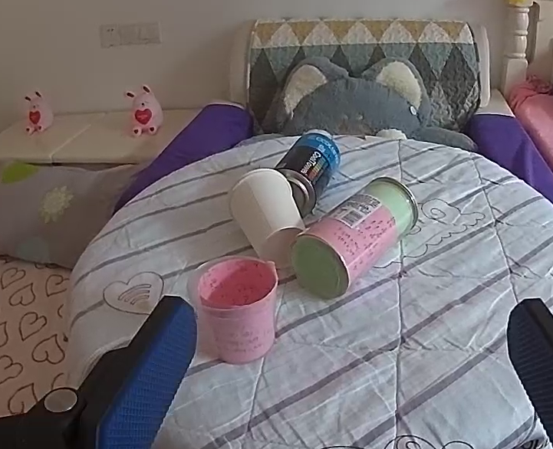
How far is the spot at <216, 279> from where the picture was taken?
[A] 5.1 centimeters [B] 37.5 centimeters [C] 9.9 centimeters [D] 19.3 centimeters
[B]
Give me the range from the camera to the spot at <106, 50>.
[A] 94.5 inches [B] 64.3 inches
[B]
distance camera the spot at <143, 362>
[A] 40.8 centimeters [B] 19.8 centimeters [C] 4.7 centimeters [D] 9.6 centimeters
[D]
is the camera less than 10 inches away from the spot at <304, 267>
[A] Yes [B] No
[B]
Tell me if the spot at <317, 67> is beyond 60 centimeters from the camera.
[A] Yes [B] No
[A]
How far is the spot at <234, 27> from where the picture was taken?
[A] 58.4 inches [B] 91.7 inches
[A]
